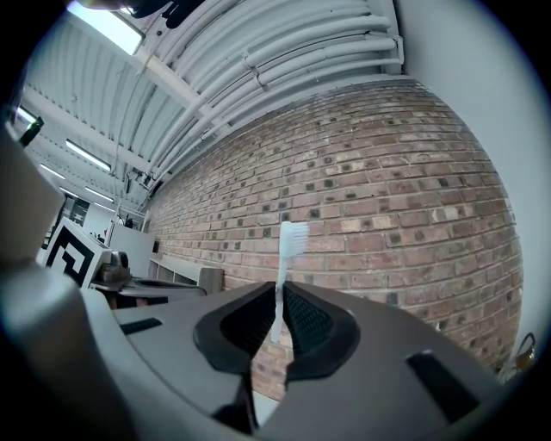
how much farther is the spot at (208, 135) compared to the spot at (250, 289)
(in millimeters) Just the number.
982
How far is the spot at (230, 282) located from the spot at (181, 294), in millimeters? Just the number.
490
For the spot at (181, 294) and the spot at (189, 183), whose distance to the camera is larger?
spot at (189, 183)
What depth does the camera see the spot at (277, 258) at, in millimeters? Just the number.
479
